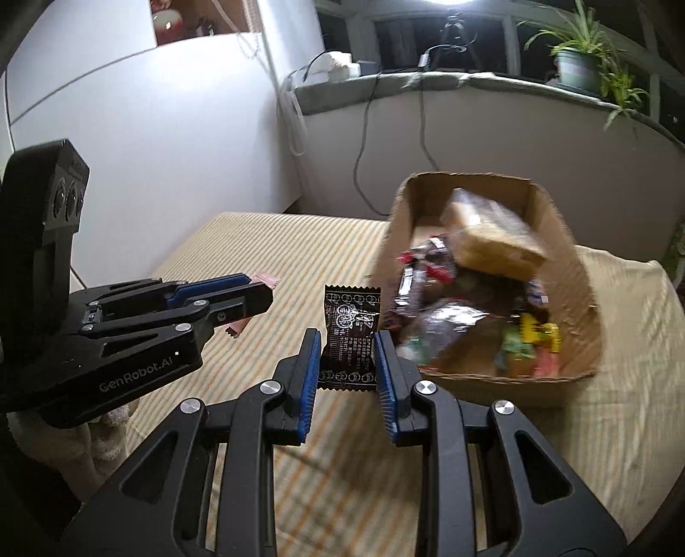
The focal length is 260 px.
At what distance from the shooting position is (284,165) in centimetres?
68.1

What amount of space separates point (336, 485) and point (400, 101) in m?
0.630

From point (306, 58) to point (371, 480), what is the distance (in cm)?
95.0

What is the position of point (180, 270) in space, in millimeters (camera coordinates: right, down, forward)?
(-263, -1, 364)

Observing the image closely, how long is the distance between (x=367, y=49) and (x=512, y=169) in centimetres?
101.5

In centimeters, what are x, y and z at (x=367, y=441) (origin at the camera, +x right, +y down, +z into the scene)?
(1.6, 11.8, 15.6)

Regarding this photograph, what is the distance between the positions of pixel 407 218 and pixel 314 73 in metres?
0.509

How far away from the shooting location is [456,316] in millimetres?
172

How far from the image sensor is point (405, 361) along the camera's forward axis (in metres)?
0.095

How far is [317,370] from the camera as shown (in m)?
0.097

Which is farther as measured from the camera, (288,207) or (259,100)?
(288,207)

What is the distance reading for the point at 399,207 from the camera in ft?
0.874

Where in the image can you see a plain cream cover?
(633, 325)

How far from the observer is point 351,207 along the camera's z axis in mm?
716

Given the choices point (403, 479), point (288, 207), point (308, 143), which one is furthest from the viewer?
point (288, 207)

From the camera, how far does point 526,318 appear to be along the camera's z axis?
0.555 ft

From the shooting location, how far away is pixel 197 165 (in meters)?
0.445

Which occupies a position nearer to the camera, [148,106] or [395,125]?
[148,106]
